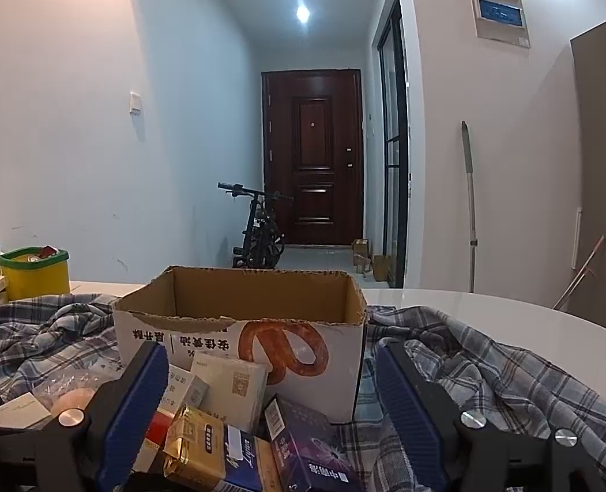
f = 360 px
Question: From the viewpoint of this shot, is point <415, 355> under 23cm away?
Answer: no

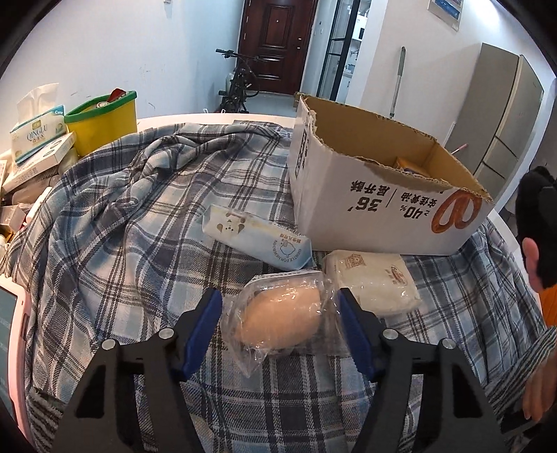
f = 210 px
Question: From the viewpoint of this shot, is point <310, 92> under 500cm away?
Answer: yes

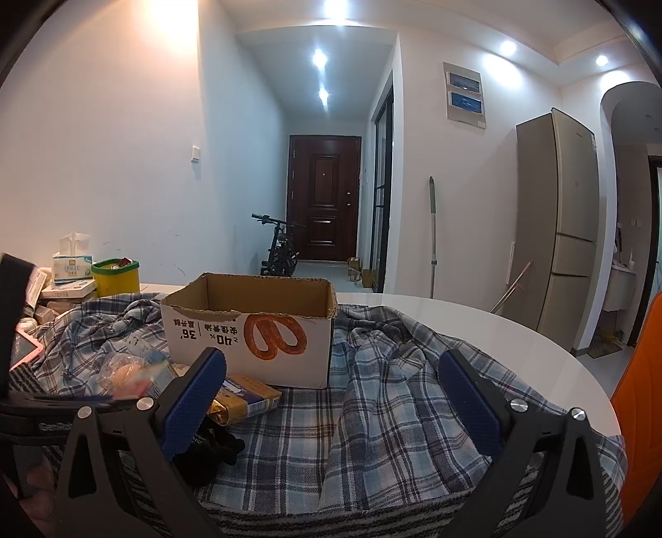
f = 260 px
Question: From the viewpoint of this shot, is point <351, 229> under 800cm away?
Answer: yes

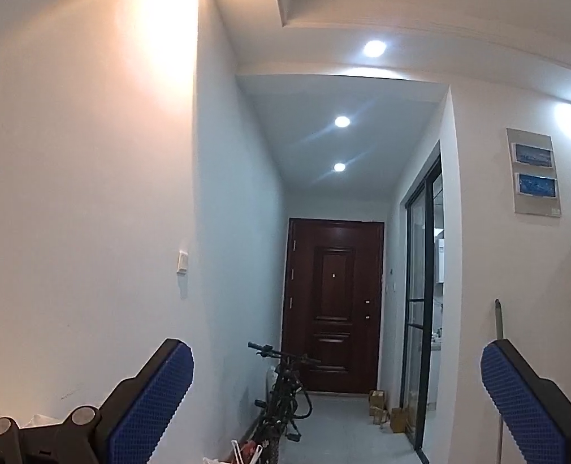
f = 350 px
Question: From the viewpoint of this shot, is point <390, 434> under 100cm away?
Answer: no

